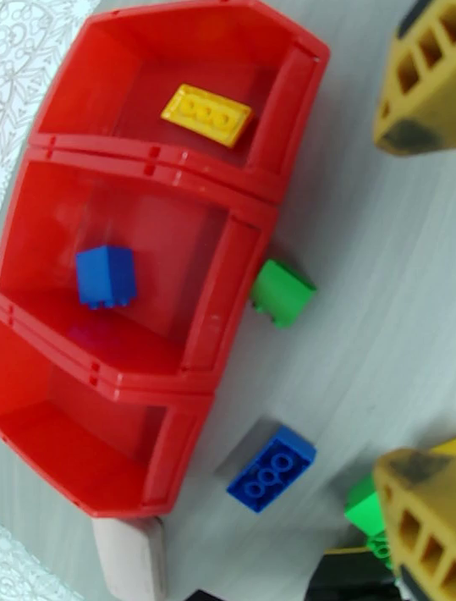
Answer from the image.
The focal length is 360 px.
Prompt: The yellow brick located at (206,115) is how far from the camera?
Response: Approximately 22.5 centimeters.

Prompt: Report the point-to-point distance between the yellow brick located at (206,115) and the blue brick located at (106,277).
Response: Approximately 13.5 centimeters.

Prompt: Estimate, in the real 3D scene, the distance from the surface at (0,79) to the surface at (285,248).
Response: Approximately 36.0 centimeters.

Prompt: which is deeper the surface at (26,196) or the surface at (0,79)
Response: The surface at (0,79).

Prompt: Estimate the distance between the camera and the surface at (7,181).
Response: Approximately 34.9 centimeters.

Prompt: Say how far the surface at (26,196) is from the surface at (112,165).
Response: Approximately 9.2 centimeters.

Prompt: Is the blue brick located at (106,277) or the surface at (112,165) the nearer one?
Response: The surface at (112,165).

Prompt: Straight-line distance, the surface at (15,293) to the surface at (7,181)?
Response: Approximately 21.4 centimeters.

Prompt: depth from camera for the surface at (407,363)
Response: Approximately 20.4 centimeters.

